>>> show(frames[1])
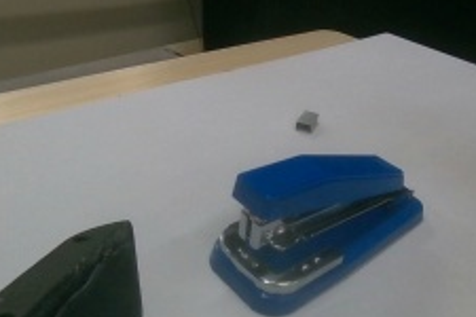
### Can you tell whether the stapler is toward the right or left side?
right

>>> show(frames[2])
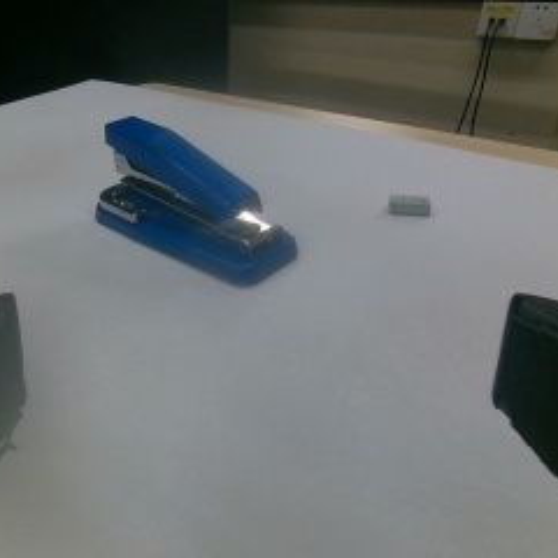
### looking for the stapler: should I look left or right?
left

